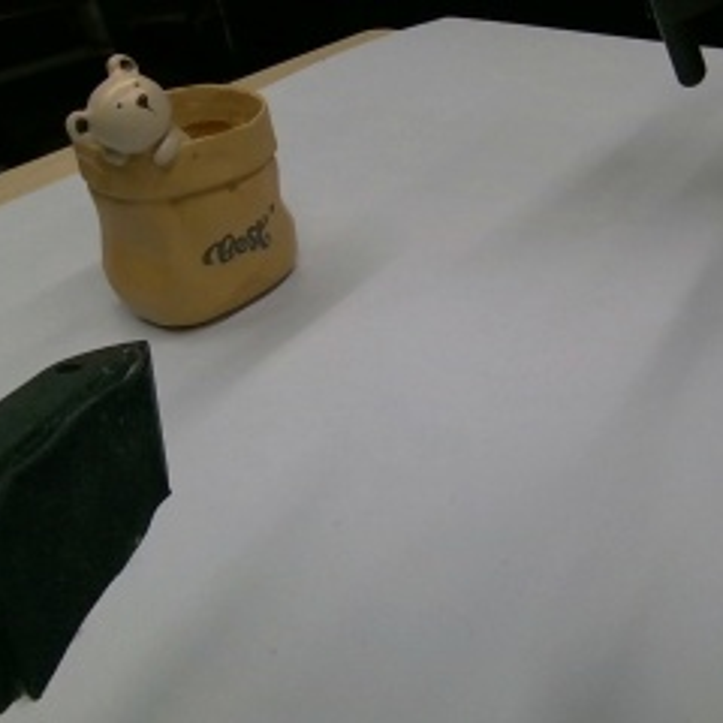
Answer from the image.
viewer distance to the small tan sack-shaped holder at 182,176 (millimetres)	243
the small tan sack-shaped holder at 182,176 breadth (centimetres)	7.0
